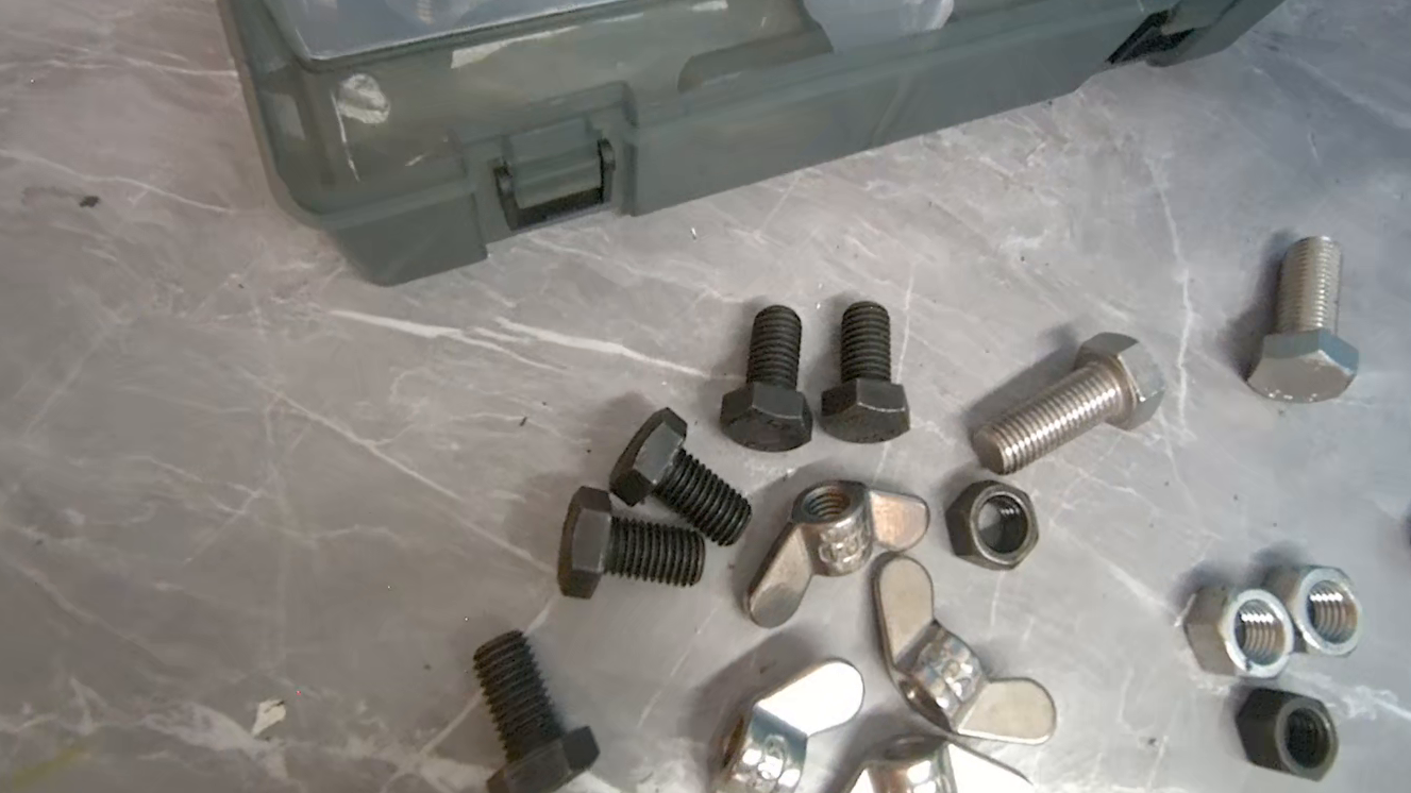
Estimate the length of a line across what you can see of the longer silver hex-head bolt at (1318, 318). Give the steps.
True size: about 5.2 cm
Endpoints: (1294, 400), (1340, 247)
Size in the image = sqrt((1340 - 1294)^2 + (400 - 247)^2) = 160 px
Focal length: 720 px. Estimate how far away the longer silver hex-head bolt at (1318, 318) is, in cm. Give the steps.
Depth = focal length * true size / size in the image = 720 * 5.2 / 160 = 23.4 cm
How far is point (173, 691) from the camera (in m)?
0.161
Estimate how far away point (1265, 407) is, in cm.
23.1
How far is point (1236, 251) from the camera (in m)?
0.240
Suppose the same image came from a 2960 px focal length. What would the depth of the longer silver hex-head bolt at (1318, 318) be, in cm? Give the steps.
Depth = focal length * true size / size in the image = 2960 * 5.2 / 160 = 96.2 cm
